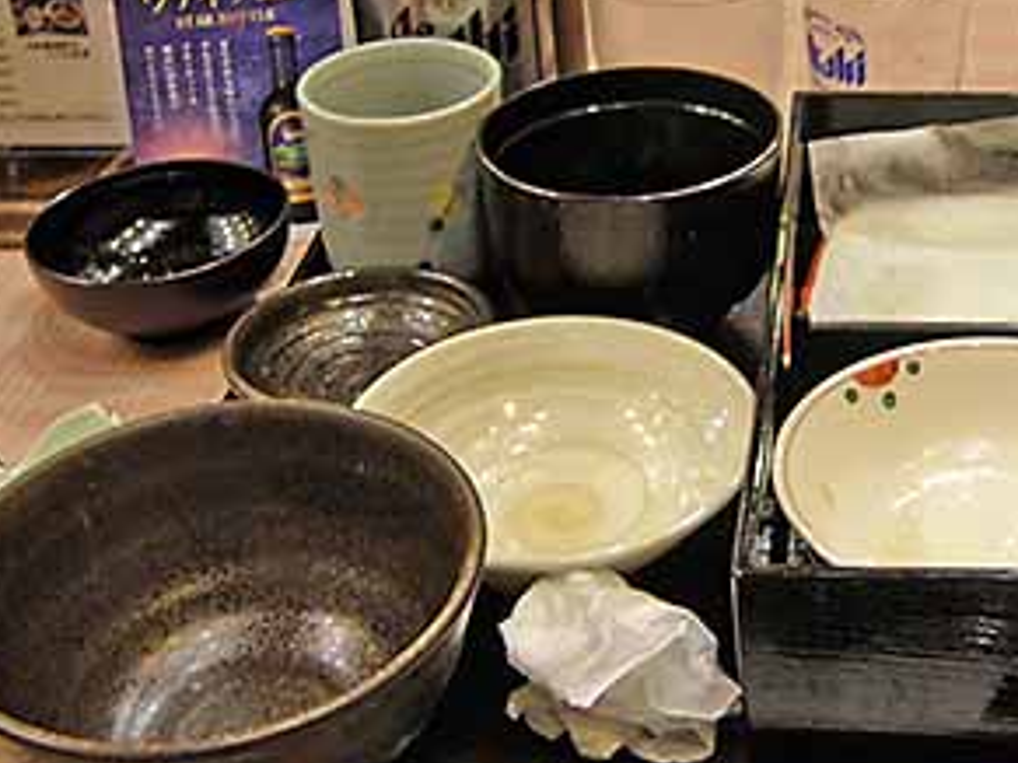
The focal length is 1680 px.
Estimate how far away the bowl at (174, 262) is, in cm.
57.8
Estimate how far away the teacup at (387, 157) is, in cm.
57.0
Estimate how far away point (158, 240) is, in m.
0.559
